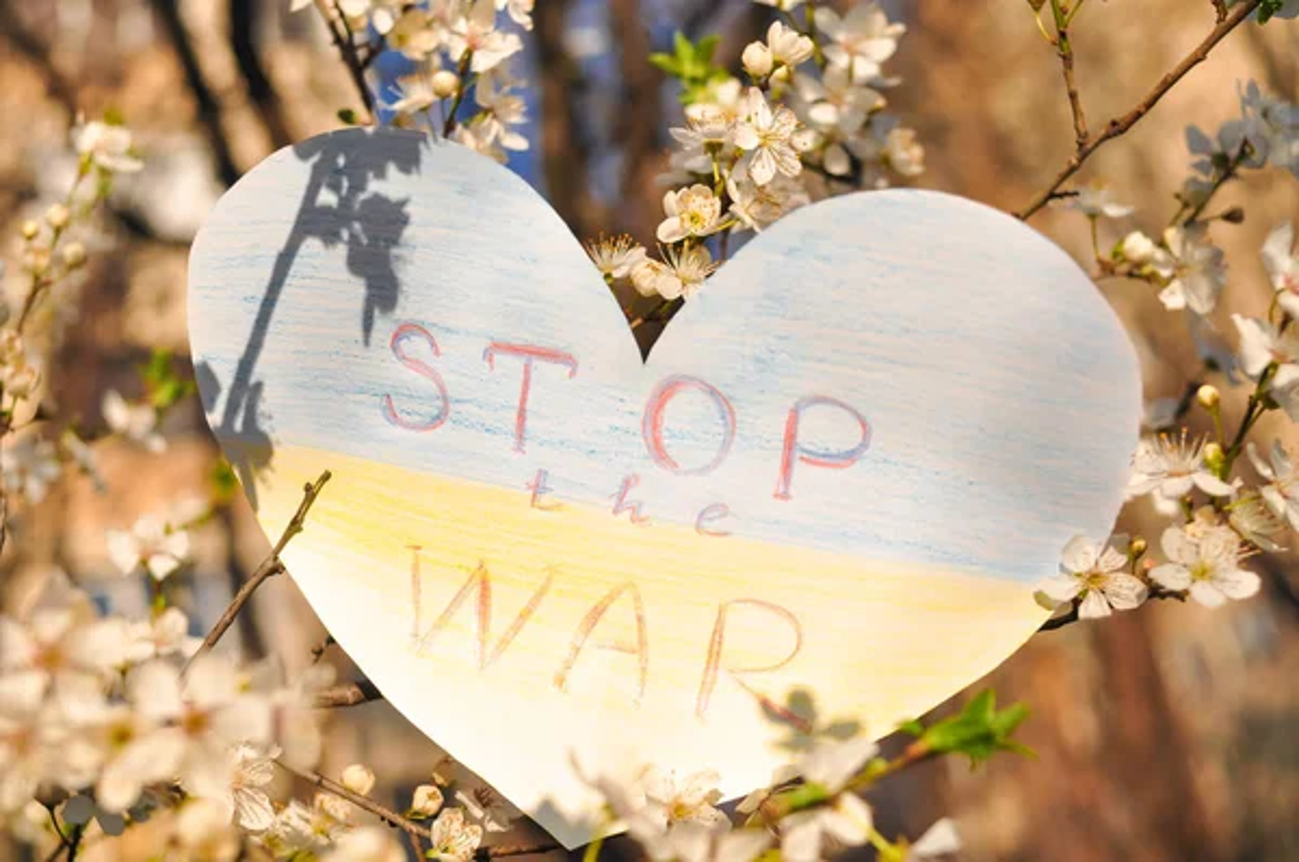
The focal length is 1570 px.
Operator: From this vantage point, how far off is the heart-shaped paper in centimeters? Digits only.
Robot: 32.9
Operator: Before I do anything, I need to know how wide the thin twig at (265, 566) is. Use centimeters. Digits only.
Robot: 0.4
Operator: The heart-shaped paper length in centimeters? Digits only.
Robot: 19.2
